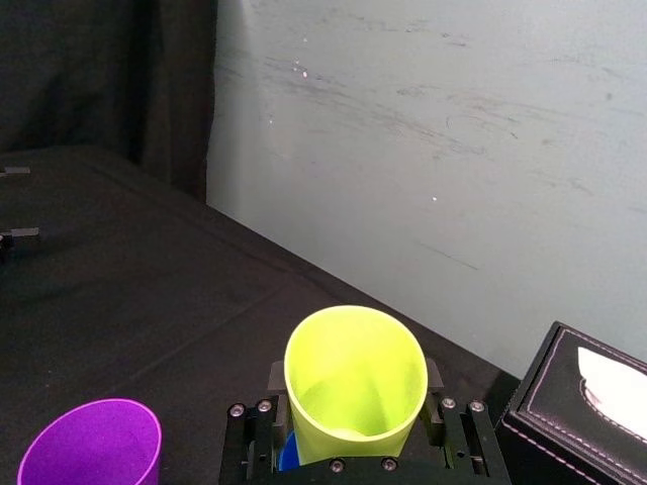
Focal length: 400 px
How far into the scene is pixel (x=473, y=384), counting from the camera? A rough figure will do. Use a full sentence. Looking through the camera, pixel (x=473, y=384) is about 38 cm away.
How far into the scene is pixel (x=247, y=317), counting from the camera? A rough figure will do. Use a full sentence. Looking through the camera, pixel (x=247, y=317) is about 42 cm away.
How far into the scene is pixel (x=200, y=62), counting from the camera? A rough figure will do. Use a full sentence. Looking through the camera, pixel (x=200, y=62) is about 74 cm away.
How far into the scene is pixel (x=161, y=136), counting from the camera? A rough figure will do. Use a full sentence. Looking through the camera, pixel (x=161, y=136) is about 83 cm away.
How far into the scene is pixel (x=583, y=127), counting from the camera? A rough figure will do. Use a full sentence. Looking through the camera, pixel (x=583, y=127) is about 50 cm away.
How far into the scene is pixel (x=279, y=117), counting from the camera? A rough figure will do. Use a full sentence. Looking through the camera, pixel (x=279, y=117) is about 82 cm away.
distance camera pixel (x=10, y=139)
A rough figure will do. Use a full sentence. The depth at pixel (x=10, y=139) is 69 cm.
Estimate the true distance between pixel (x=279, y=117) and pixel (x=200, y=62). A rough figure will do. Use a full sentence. A string stretched from pixel (x=279, y=117) to pixel (x=200, y=62) would measure 18 cm.
